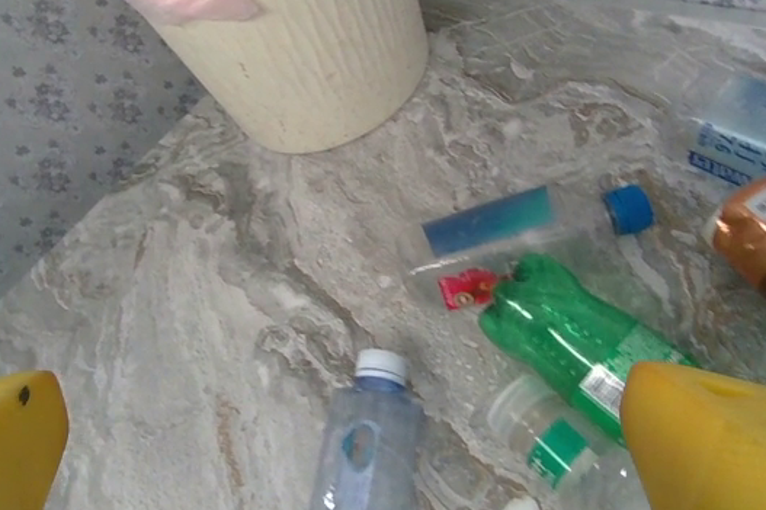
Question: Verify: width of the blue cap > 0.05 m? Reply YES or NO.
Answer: NO

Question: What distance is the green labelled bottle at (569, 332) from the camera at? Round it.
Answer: 0.31 m

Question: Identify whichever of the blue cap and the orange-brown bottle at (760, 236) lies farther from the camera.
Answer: the blue cap

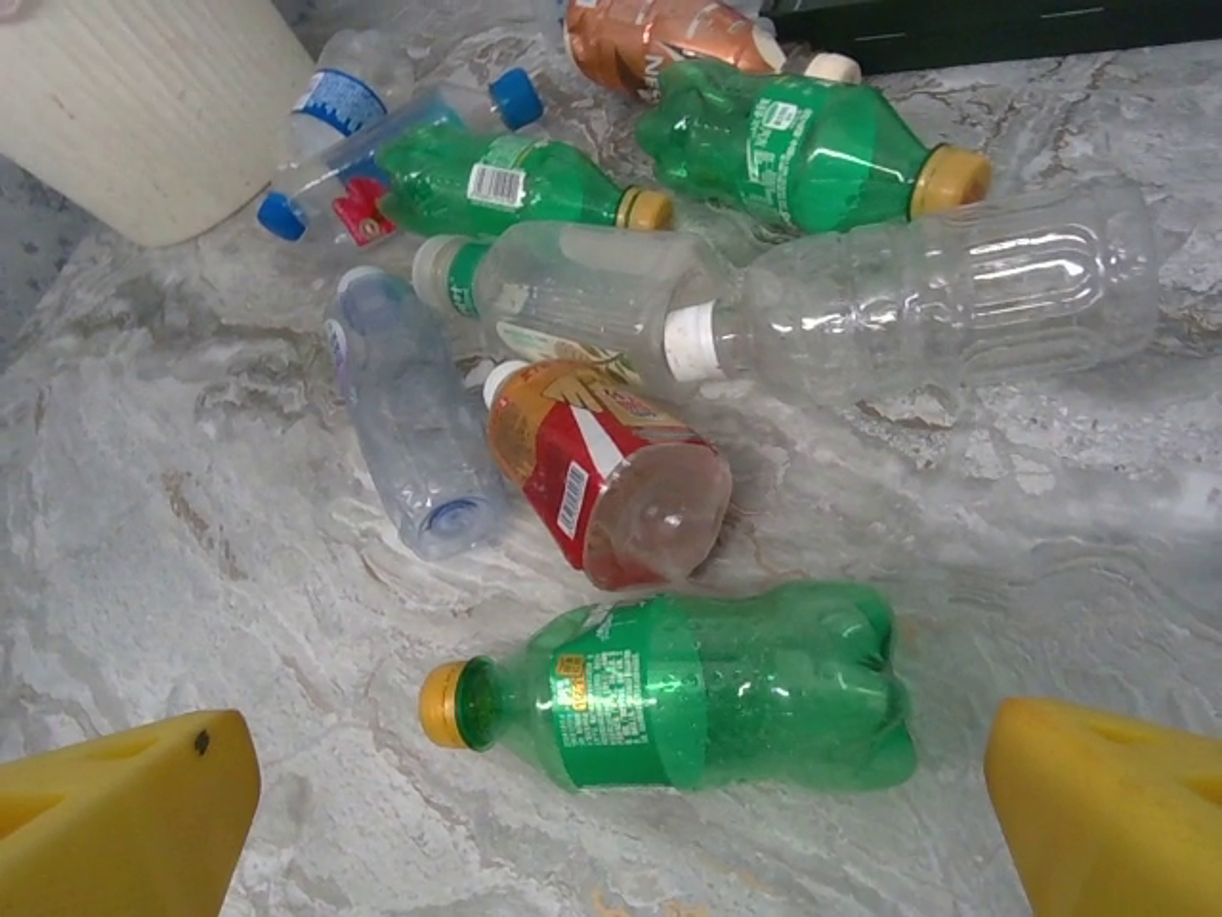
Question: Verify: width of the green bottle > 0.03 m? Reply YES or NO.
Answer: YES

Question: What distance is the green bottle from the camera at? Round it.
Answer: 0.21 m

